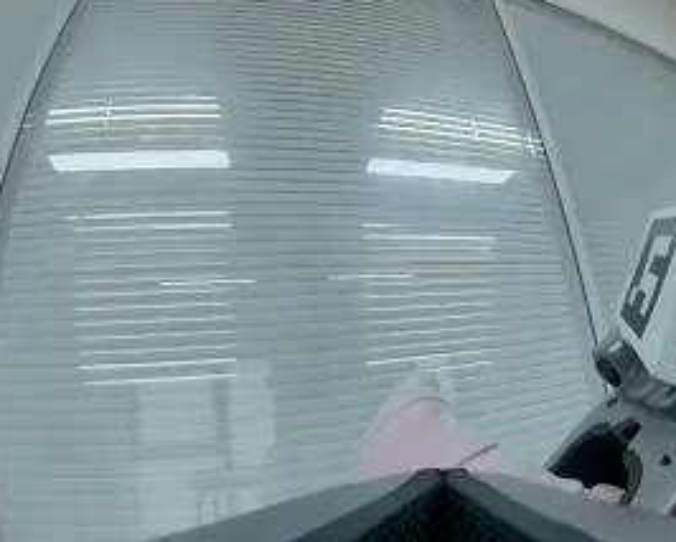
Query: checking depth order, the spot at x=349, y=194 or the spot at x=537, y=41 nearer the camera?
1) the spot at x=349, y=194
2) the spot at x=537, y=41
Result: 1
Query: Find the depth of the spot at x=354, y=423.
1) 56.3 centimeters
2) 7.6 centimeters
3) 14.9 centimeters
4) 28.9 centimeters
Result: 1
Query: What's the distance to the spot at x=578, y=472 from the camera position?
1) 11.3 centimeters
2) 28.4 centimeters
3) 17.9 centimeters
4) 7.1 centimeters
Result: 3
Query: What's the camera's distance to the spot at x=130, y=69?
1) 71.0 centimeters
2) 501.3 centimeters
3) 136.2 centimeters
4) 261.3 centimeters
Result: 1
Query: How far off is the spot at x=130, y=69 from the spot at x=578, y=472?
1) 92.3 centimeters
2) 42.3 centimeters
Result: 1
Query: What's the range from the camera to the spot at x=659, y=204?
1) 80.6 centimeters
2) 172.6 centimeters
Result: 1
